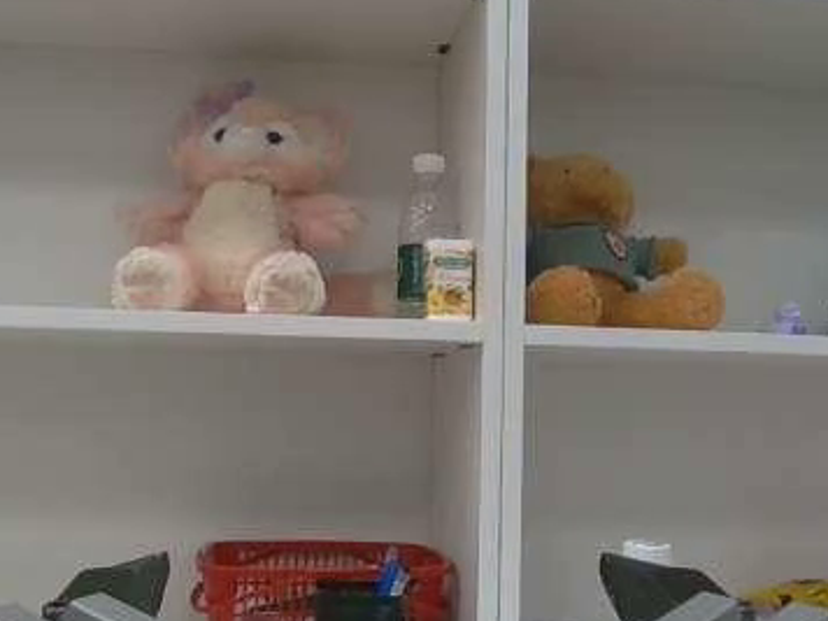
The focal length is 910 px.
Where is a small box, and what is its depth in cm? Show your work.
Position in the image: (450, 257)
Edges: (450, 240), (450, 317)
Span in the image = 317 - 240 = 77 px
Actual span ≈ 7.1 cm
Distance = focal length * actual span / span in the image = 910 * 7.1 / 77 = 83.9 cm
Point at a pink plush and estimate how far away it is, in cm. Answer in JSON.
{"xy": [231, 245], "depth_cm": 89.2}
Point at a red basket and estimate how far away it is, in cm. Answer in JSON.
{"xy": [257, 587], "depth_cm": 84.4}
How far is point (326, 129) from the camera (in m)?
0.974
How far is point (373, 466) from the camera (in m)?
1.039
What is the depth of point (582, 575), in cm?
105.5
